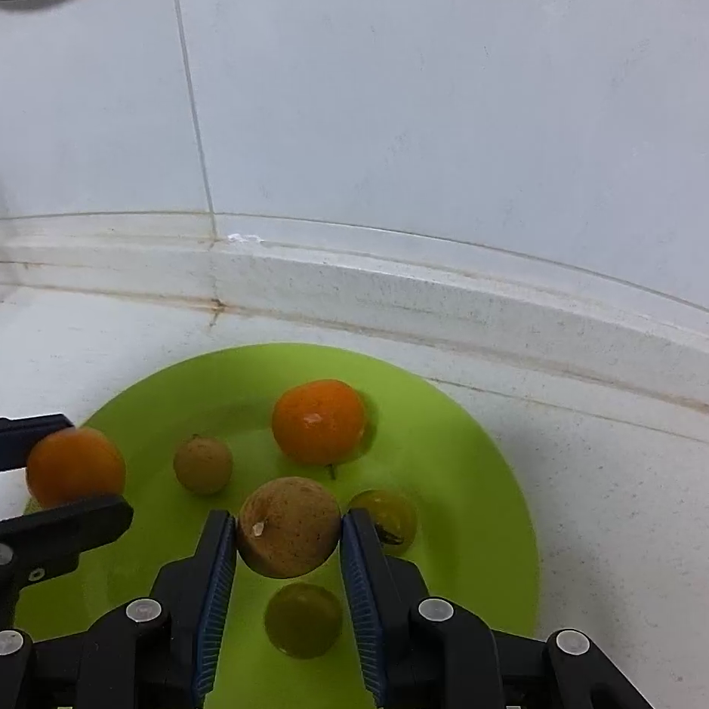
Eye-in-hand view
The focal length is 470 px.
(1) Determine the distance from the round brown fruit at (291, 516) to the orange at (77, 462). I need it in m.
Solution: 0.075
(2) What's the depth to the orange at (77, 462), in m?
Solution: 0.140
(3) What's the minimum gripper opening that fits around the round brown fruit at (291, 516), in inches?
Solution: 1.0
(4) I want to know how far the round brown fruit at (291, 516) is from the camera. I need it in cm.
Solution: 11.2
